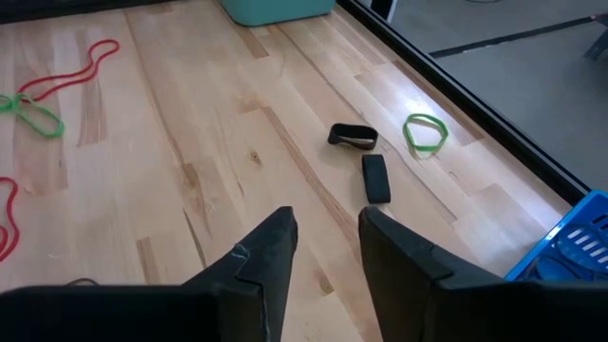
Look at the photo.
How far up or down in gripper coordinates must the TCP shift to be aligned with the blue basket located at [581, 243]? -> down: 0.109 m
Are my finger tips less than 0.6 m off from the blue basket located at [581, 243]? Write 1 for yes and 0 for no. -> 1
